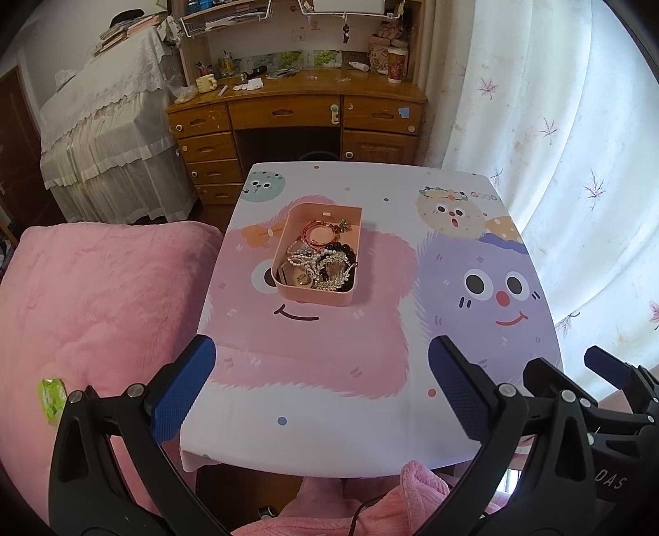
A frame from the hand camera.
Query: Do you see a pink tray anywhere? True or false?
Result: true
